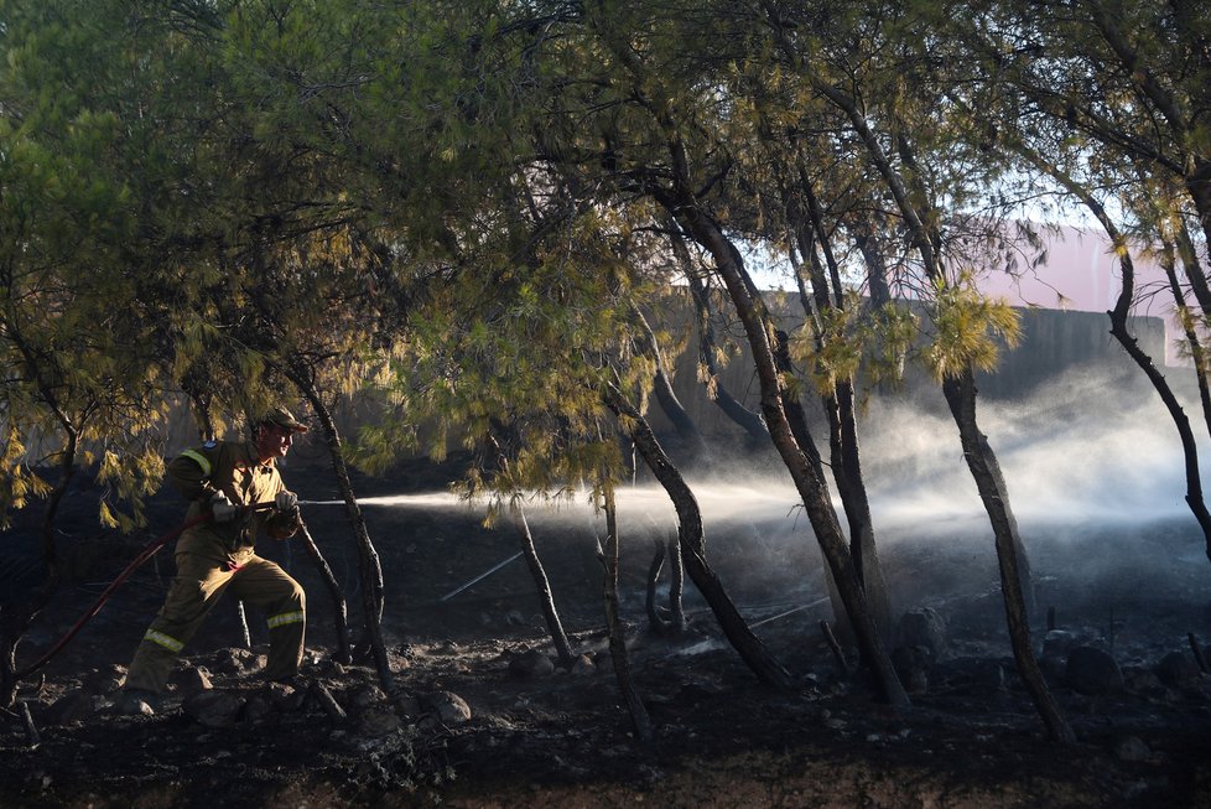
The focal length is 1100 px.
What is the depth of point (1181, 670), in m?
8.336
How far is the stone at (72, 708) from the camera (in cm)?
714.1
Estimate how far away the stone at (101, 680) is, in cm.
843.8
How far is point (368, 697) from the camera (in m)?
7.176
